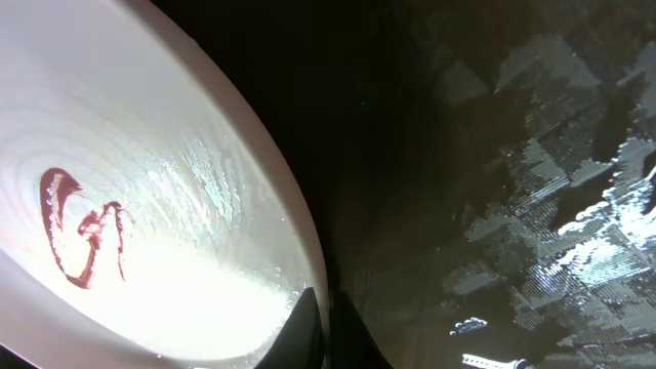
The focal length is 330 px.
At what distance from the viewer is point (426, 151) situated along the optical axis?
0.227 feet

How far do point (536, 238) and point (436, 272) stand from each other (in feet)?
0.080

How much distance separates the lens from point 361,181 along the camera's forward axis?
3.06 inches

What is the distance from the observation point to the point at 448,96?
0.204 ft

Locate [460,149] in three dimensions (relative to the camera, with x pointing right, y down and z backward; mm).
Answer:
(27, -7, -67)

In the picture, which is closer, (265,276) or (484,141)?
(484,141)

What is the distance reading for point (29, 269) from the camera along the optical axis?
152 millimetres

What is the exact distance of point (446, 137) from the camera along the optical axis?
0.066 m

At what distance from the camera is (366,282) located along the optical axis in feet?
0.309

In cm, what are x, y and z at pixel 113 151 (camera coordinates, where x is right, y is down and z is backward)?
(-6.1, -0.9, -9.4)

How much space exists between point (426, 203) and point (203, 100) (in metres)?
0.056

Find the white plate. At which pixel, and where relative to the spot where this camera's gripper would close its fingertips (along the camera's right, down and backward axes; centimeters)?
(154, 205), offset (-5.2, -2.8, -0.6)

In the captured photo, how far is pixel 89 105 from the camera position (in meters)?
0.088

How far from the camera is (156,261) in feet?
0.380

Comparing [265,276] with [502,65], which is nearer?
[502,65]

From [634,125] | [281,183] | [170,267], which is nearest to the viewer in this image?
[634,125]

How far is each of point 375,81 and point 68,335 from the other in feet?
0.626

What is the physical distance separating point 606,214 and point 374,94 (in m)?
0.051
